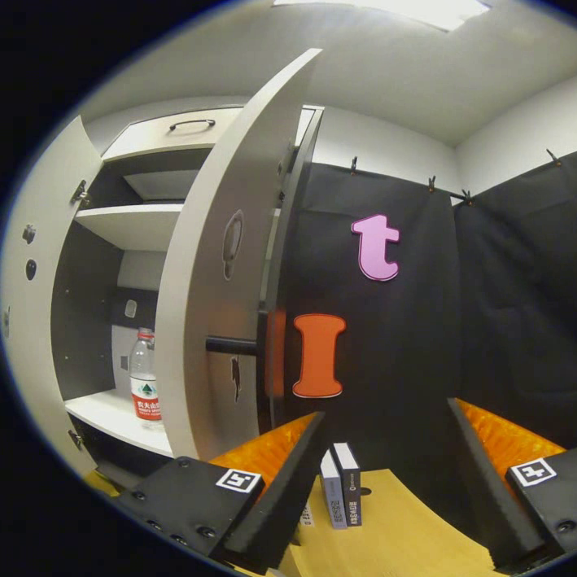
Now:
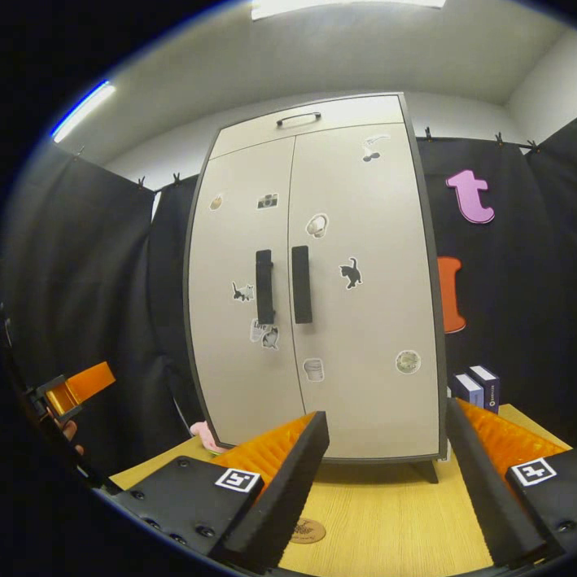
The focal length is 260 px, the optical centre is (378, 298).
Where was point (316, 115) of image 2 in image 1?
[210, 123]
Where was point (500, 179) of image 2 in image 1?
[415, 231]
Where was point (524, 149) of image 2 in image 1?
[455, 199]
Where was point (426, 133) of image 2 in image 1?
[352, 163]
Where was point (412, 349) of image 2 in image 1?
hidden
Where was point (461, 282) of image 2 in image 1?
[342, 346]
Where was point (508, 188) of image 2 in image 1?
[422, 242]
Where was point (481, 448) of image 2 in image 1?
on the gripper
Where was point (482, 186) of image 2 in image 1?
[392, 237]
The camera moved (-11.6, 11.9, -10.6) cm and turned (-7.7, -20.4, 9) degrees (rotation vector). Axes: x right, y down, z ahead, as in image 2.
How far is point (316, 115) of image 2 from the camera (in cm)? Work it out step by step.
In image 1: (210, 123)
Lens distortion: too large to triangulate
Depth by eye ≈ 47.4 cm
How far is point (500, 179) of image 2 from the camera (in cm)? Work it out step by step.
In image 1: (415, 231)
Lens distortion: too large to triangulate
Depth by eye ≈ 94.8 cm
